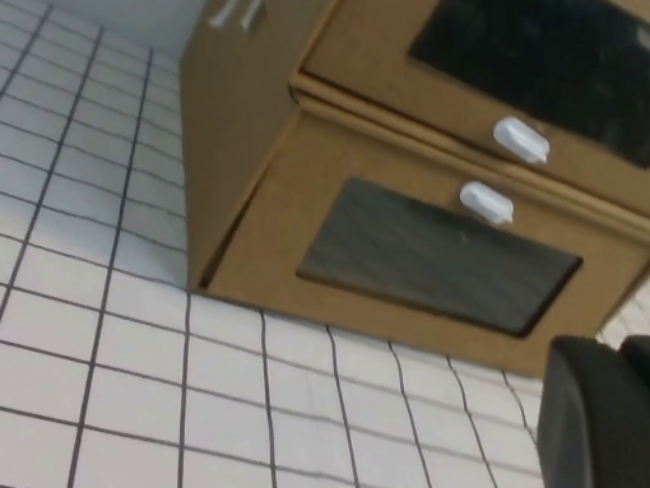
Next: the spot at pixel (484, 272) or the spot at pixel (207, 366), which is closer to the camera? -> The spot at pixel (207, 366)
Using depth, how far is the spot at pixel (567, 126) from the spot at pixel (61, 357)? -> 0.305m
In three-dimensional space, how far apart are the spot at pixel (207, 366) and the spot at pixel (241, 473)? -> 0.068m
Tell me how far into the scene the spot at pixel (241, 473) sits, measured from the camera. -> 0.375m
